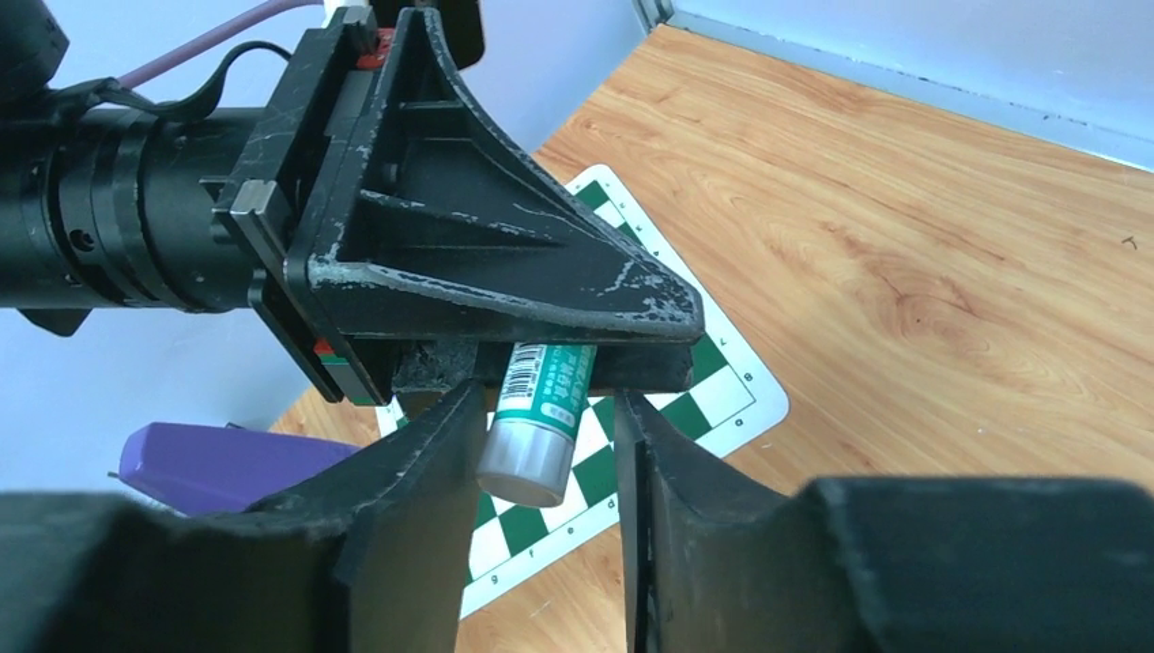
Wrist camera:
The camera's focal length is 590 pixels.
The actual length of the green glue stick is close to 3.4cm.
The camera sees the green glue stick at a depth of 11.7cm.
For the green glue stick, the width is 1.8cm.
